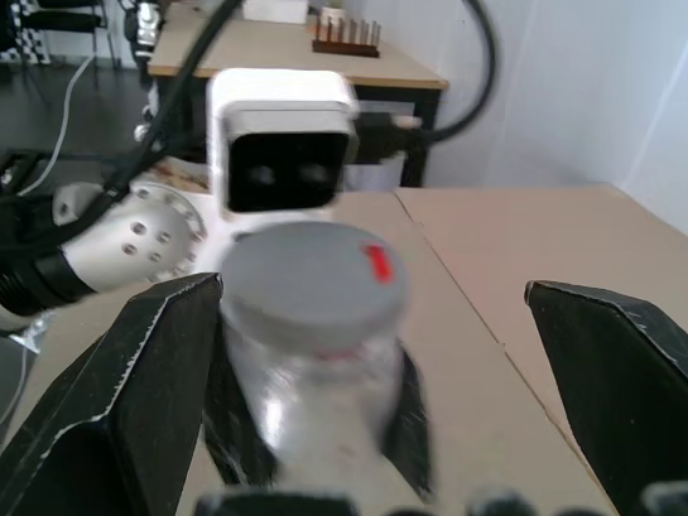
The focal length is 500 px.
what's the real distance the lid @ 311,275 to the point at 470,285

In the real scene, the lid @ 311,275 and the point at 470,285 are separated by 45.1 cm, point to point.

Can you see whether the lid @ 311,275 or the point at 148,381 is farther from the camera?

When the lid @ 311,275 and the point at 148,381 are compared by camera distance, the farther is the lid @ 311,275.

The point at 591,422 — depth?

As far as I can tell, the point at 591,422 is 8.2 cm from the camera.

